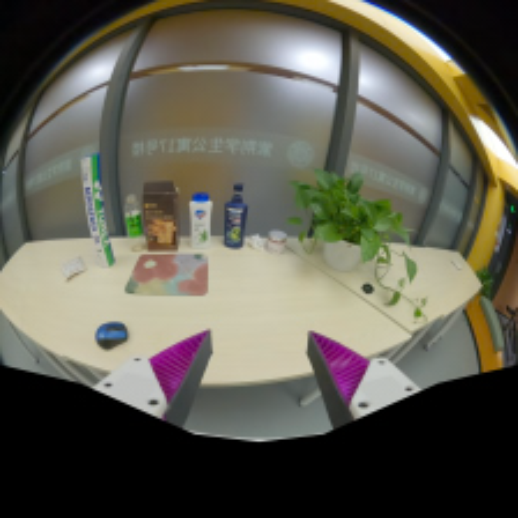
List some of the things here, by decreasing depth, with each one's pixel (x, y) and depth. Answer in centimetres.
- crumpled white tissue: [257, 241]; 77.8 cm
- small white jar: [276, 241]; 74.1 cm
- dark blue pump bottle: [234, 209]; 67.5 cm
- white bottle: [200, 204]; 63.6 cm
- brown box: [160, 216]; 61.0 cm
- green potted plant: [350, 227]; 60.1 cm
- white bottle: [132, 216]; 58.4 cm
- floral mouse pad: [153, 274]; 57.0 cm
- blue computer mouse: [107, 336]; 32.5 cm

